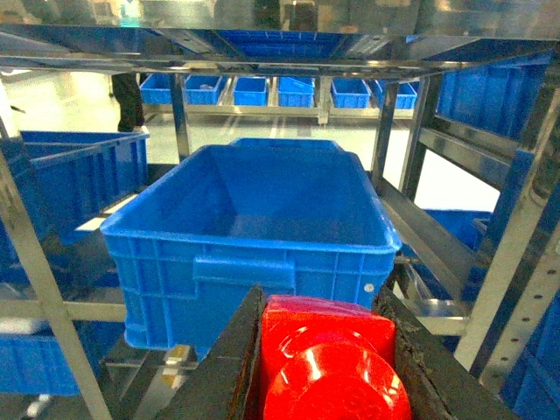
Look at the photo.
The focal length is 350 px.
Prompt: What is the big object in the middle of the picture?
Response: A blue plastic bin

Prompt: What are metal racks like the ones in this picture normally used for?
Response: They are normally used for storing and organizing containers or goods.

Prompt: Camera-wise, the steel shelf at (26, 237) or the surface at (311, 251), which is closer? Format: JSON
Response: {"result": "surface at (311, 251)"}

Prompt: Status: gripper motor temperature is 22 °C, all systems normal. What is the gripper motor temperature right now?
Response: The gripper motor temperature is 22 °C.

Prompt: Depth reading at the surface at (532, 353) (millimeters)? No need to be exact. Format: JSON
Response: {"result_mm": 665}

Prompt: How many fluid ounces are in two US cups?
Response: 16 fluid ounces

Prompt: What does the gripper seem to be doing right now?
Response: Holding a shiny red object

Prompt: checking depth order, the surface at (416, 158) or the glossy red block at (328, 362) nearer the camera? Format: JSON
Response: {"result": "glossy red block at (328, 362)"}

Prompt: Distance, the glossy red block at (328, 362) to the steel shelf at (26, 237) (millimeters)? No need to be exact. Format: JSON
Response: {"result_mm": 538}

